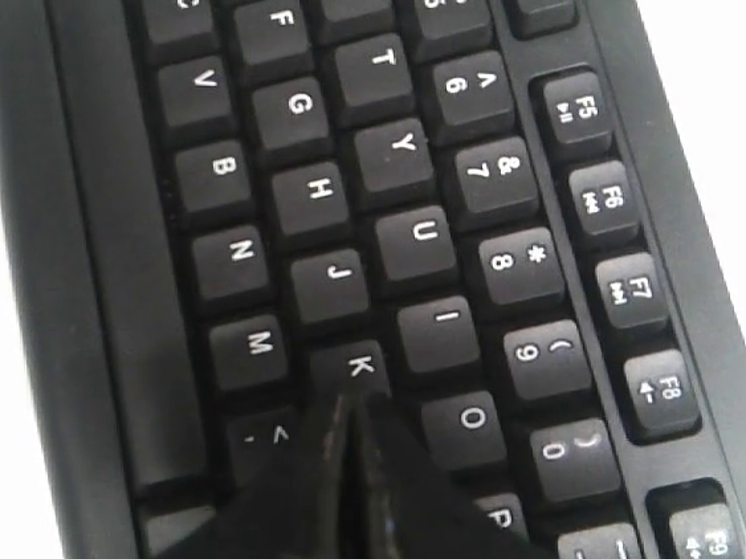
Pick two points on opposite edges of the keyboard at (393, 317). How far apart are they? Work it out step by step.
True span: about 14.7 cm
Opposite edges: (21, 317), (733, 317)
Apparent span = 733 - 21 = 712 px
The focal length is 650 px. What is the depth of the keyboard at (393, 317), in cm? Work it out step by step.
Depth = focal length * true span / apparent span = 650 * 14.7 / 712 = 13.4 cm
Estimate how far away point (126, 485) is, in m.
0.13
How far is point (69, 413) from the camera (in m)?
0.14
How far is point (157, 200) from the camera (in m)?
0.14
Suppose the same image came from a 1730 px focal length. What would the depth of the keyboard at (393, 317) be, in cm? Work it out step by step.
Depth = focal length * true span / apparent span = 1730 * 14.7 / 712 = 35.7 cm
